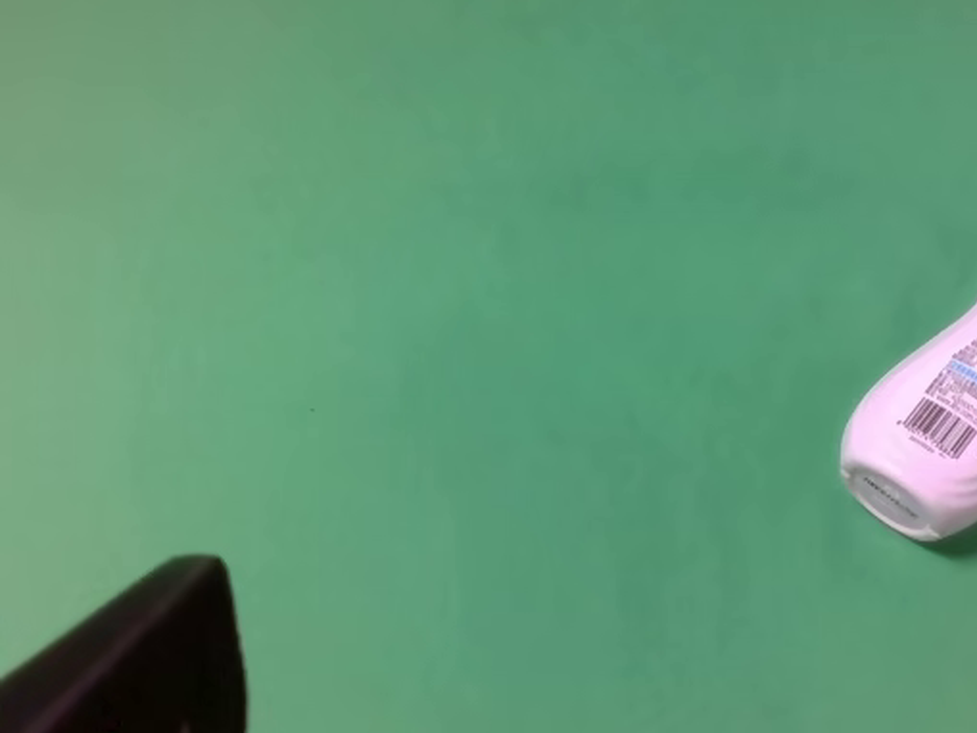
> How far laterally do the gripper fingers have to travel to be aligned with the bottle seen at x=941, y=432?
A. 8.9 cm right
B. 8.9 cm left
A
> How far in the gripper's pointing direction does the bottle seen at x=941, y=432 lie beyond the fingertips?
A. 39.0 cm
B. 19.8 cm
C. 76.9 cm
B
